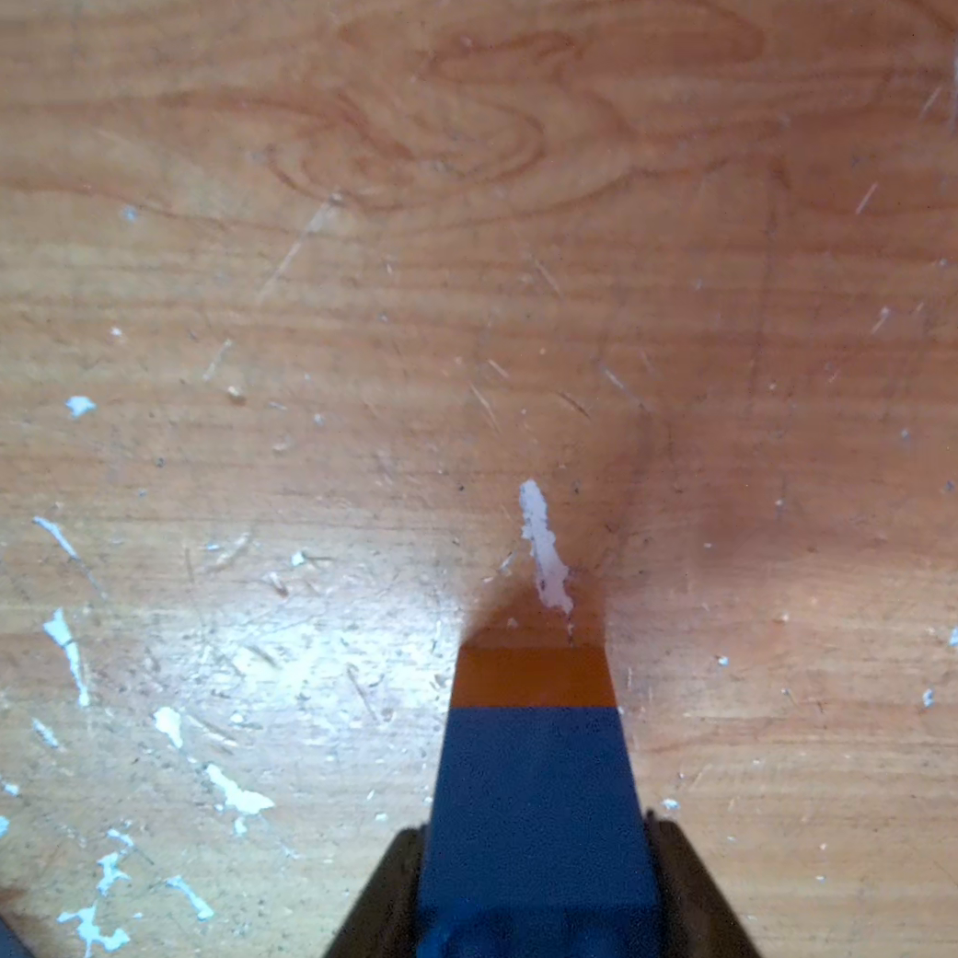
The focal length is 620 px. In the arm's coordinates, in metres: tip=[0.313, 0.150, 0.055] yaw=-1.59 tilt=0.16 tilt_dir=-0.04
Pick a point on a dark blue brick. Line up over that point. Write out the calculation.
Dark blue brick: pixel (535, 790)
Spot straight below the gripper: (541, 859)
Offset right in the image ~ -0.001 m
Offset up in the image ~ 0.008 m
Image right, in the arm's axes = (cos(yaw), sin(yaw)) = (cos(-1.59), sin(-1.59)) = (-0.019, -1.000)
Image up, in the arm's axes = (-sin(yaw), cos(yaw)) = (1.000, -0.019)
Move = offset right * image right + offset up * image up = -0.001 * (-0.019, -1.000) + 0.008 * (1.000, -0.019) = (0.008, 0.001) m
New position = tip + move = (0.313, 0.150) + (0.008, 0.001) = (0.321, 0.151) m
Length of the move = sqrt(0.008**2 + 0.001**2) = 0.008 m
Lined up already (within 0.02 m)? 0.008 < 0.02, so yes
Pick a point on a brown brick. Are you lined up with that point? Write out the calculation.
Brown brick: pixel (530, 676)
Spot straight below the gripper: (541, 859)
Offset right in the image ~ -0.002 m
Offset up in the image ~ 0.010 m
Image right, in the arm's axes = (cos(yaw), sin(yaw)) = (cos(-1.59), sin(-1.59)) = (-0.019, -1.000)
Image up, in the arm's axes = (-sin(yaw), cos(yaw)) = (1.000, -0.019)
Move = offset right * image right + offset up * image up = -0.002 * (-0.019, -1.000) + 0.010 * (1.000, -0.019) = (0.010, 0.002) m
New position = tip + move = (0.313, 0.150) + (0.010, 0.002) = (0.323, 0.152) m
Length of the move = sqrt(0.010**2 + 0.002**2) = 0.010 m
Lined up (within 0.02 m)? 0.010 < 0.02, so yes
